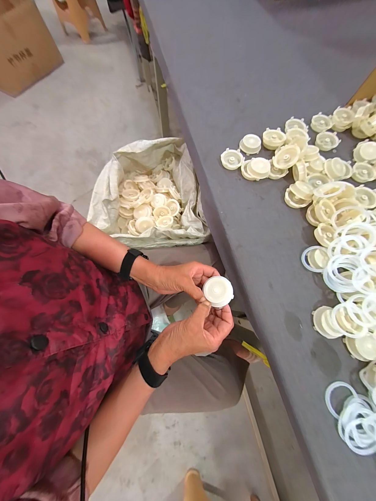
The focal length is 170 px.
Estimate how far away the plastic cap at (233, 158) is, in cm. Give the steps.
Endpoints: (220, 159), (244, 159)
Real size ≈ 6.4 cm
Size in pixels = 244 - 220 = 24 px
Depth = focal length × real size / size in pixels = 170 × 6.4 / 24 = 45.3 cm
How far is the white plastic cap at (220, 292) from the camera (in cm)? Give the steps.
Endpoints: (218, 275), (218, 308)
Real size ≈ 6.2 cm
Size in pixels = 308 - 275 = 33 px
Depth = focal length × real size / size in pixels = 170 × 6.2 / 33 = 31.9 cm
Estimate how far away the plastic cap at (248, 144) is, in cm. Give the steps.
Endpoints: (239, 144), (261, 144)
Real size ≈ 6.1 cm
Size in pixels = 261 - 239 = 22 px
Depth = focal length × real size / size in pixels = 170 × 6.1 / 22 = 47.1 cm
